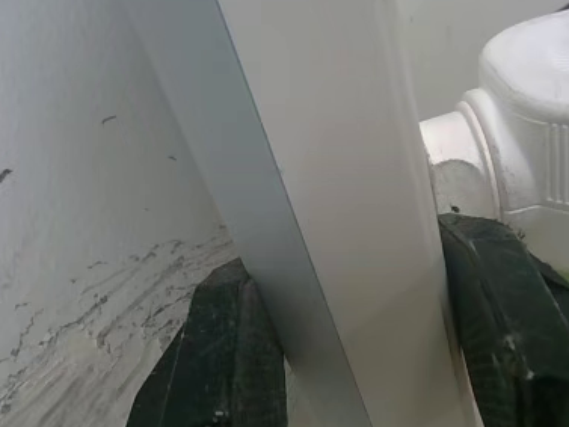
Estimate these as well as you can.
Point (504, 291) and point (47, 346) differ in depth, and the closer of them is point (504, 291).
Looking through the camera, point (400, 174) is about 7.7 cm away.
Of point (201, 377) and point (405, 394), the one with the larger depth is point (405, 394).
The segment joining point (504, 291) and point (201, 377) has a length of 3.7 cm.
Point (370, 97) sits 7.3 cm from the camera.
